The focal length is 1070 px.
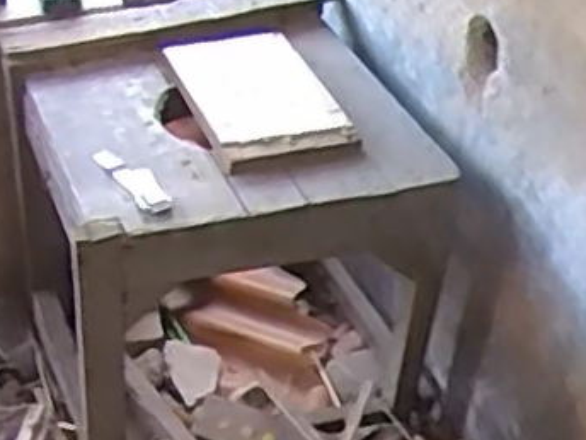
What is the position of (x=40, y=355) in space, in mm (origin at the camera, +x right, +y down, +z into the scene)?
(-326, 175, 1368)

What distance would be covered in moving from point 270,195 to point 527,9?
0.308m

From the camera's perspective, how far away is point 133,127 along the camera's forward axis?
1.151m

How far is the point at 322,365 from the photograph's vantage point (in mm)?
1470

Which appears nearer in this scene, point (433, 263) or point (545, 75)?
point (545, 75)

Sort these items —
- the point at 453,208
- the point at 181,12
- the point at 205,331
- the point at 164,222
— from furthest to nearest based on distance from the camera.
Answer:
the point at 205,331 > the point at 181,12 > the point at 453,208 > the point at 164,222

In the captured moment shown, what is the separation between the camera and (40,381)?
4.411ft

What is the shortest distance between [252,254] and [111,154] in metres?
0.185

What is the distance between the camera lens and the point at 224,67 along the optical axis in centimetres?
122.4

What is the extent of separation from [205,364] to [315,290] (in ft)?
0.760

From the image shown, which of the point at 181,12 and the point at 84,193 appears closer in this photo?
the point at 84,193

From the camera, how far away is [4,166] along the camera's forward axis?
49.04 inches

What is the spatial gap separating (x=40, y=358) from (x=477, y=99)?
24.99 inches

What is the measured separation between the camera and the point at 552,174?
1079mm

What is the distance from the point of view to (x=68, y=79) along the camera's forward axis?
3.916ft

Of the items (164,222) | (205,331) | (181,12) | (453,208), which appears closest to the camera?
(164,222)

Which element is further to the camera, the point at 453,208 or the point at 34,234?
the point at 34,234

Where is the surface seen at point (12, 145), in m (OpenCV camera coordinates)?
(-0.329, -0.087, 1.247)

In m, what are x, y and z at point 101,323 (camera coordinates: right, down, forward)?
(-0.199, 0.107, 1.106)

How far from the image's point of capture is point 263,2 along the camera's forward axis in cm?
134.1

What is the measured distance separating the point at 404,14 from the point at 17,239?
547mm

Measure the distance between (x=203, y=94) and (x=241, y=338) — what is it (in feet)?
1.404

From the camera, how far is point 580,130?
102.3cm
